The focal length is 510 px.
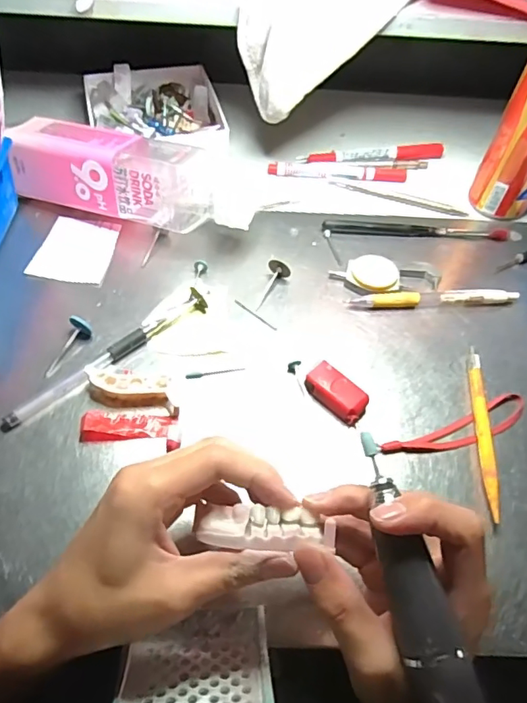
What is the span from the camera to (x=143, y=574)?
0.213 m

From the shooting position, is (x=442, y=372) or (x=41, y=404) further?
(x=442, y=372)

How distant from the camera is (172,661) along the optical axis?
0.247m

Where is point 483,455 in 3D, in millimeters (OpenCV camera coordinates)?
(145, 69, 341)

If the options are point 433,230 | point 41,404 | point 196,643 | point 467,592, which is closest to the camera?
point 467,592

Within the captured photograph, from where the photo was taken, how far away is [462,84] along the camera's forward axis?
642 mm

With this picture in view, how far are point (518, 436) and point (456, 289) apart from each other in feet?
0.439

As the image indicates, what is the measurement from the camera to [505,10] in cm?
42.5

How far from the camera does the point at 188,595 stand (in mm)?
214

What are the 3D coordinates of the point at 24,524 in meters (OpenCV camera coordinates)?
(-0.143, 0.103, 0.295)

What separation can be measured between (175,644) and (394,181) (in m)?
0.449

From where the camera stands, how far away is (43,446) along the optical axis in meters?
0.323

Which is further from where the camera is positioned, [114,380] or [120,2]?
[120,2]

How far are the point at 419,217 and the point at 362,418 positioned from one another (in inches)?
9.07

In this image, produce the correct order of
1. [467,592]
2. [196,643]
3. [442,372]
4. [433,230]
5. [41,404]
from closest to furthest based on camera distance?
[467,592]
[196,643]
[41,404]
[442,372]
[433,230]

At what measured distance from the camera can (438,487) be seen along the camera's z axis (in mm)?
332

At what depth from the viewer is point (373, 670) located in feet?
0.686

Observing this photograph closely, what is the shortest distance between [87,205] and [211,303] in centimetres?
13.9

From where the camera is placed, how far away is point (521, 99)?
430mm

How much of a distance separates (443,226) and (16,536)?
1.392 feet

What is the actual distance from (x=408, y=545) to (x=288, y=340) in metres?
0.195

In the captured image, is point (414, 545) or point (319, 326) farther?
point (319, 326)

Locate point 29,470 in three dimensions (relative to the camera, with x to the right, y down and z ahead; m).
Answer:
(-0.148, 0.075, 0.315)
